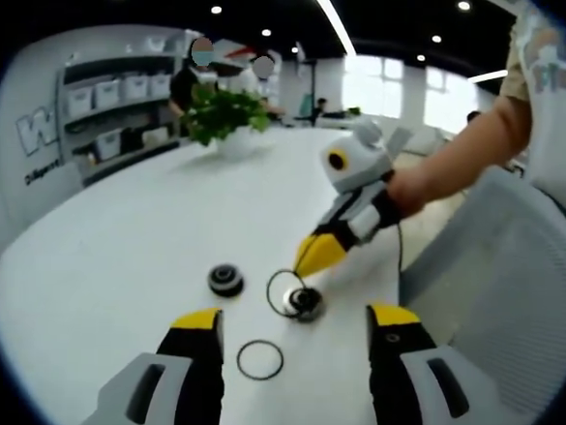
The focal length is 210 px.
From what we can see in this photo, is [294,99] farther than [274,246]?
Yes

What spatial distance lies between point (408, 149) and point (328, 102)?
2259mm

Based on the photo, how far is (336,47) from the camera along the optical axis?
147.40 inches

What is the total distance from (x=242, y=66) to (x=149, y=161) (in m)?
2.694

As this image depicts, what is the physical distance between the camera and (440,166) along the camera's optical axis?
202 millimetres

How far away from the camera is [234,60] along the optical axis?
2.732 meters

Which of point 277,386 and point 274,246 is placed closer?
point 277,386

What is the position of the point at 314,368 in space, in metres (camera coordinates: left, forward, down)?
(-0.027, 0.146, 0.141)

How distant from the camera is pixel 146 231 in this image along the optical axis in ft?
1.121

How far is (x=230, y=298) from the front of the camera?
22.1cm

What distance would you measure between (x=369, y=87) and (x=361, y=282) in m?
5.148

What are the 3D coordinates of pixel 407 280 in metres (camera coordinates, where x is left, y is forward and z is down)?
(-0.167, 0.230, 0.091)

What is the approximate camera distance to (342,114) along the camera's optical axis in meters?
3.368

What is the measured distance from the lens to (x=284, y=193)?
0.471 m

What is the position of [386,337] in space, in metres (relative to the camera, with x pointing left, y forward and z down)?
(-0.044, 0.068, 0.053)

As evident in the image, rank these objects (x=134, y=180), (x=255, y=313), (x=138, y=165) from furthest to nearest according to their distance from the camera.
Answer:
(x=138, y=165) → (x=134, y=180) → (x=255, y=313)

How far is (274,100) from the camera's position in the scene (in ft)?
12.643

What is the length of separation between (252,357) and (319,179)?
0.465 meters

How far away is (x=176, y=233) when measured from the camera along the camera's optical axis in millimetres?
336

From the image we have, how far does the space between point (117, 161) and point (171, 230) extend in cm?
184.7

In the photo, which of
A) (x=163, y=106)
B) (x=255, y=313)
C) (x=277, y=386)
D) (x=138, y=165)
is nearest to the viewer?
(x=277, y=386)

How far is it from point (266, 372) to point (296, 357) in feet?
0.104

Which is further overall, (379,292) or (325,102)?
(325,102)
